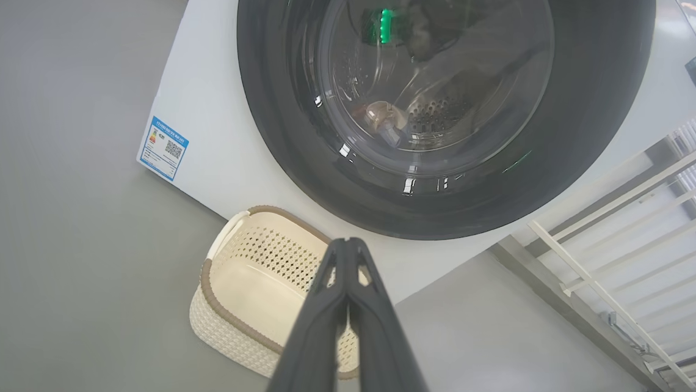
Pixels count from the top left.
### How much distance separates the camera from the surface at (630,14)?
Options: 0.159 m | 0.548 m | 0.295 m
0.295 m

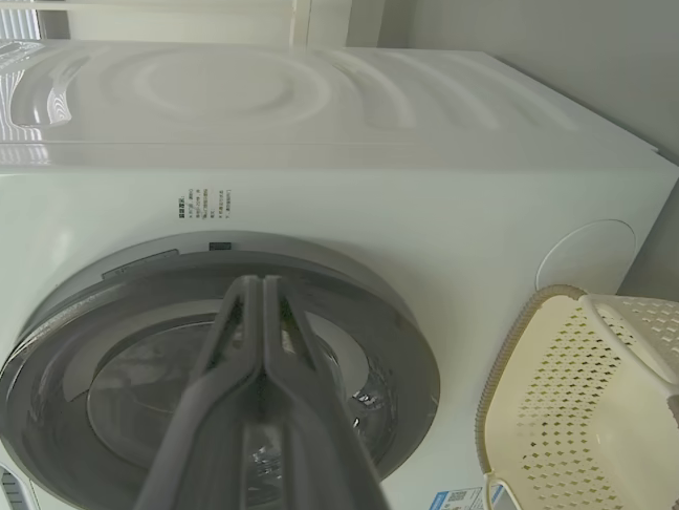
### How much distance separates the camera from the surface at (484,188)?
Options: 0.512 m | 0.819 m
0.512 m

